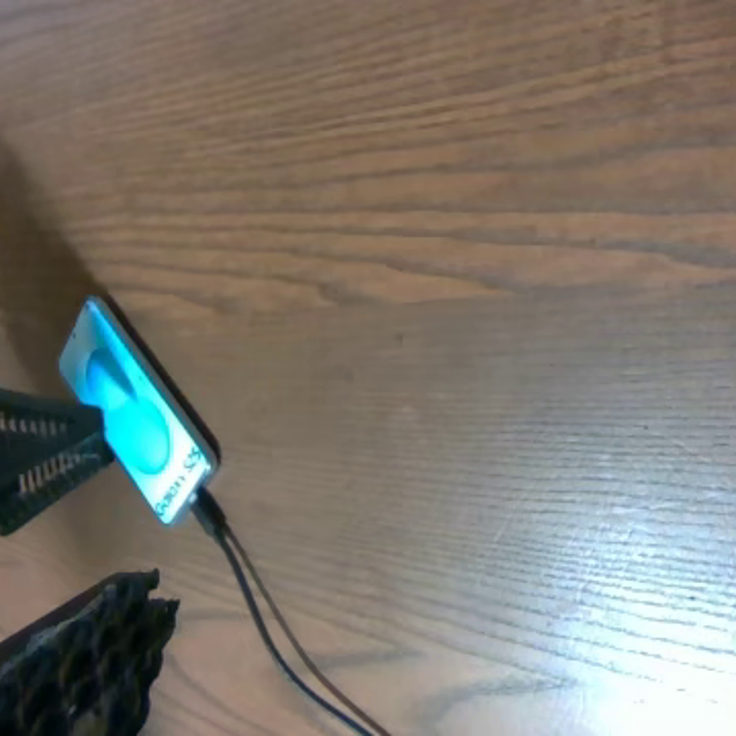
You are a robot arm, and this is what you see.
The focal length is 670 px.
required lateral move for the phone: Left.
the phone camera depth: 15.9 inches.
